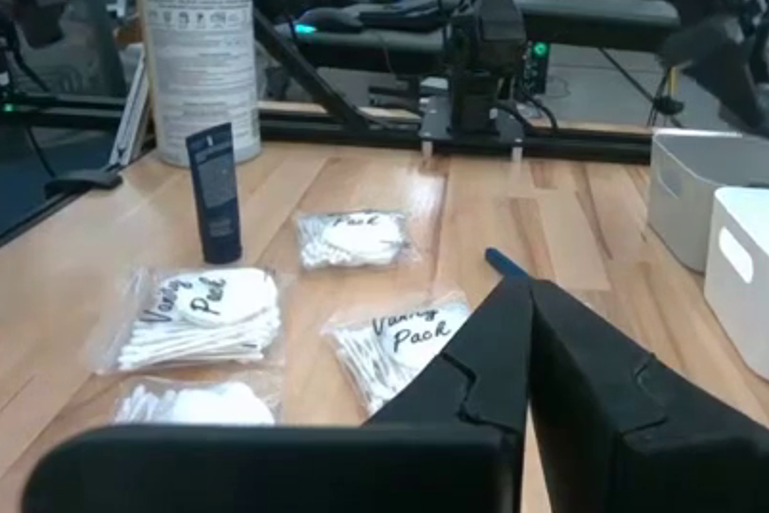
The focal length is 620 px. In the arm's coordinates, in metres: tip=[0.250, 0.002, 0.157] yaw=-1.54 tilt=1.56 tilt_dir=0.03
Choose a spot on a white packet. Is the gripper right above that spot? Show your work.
White packet: pixel (387, 345)
Where the gripper would land: below the image
Offset right in the image ~ -0.051 m
Offset up in the image ~ 0.203 m
Image right, in the arm's axes = (cos(yaw), sin(yaw)) = (cos(-1.54), sin(-1.54)) = (0.031, -1.000)
Image up, in the arm's axes = (-sin(yaw), cos(yaw)) = (1.000, 0.031)
Move = offset right * image right + offset up * image up = -0.051 * (0.031, -1.000) + 0.203 * (1.000, 0.031) = (0.201, 0.057) m
New position = tip + move = (0.250, 0.002) + (0.201, 0.057) = (0.451, 0.059) m
Distance to move = sqrt(0.201**2 + 0.057**2) = 0.209 m
Lined up (within 0.02 m)? 0.209 >= 0.02, so no
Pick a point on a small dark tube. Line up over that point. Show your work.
Small dark tube: pixel (211, 152)
Where the gripper would land: below the image
Offset right in the image ~ -0.194 m
Offset up in the image ~ 0.324 m
Image right, in the arm's axes = (cos(yaw), sin(yaw)) = (cos(-1.54), sin(-1.54)) = (0.031, -1.000)
Image up, in the arm's axes = (-sin(yaw), cos(yaw)) = (1.000, 0.031)
Move = offset right * image right + offset up * image up = -0.194 * (0.031, -1.000) + 0.324 * (1.000, 0.031) = (0.318, 0.204) m
New position = tip + move = (0.250, 0.002) + (0.318, 0.204) = (0.568, 0.206) m
Distance to move = sqrt(0.318**2 + 0.204**2) = 0.378 m
Already lined up (within 0.02 m)? 0.378 >= 0.02, so no
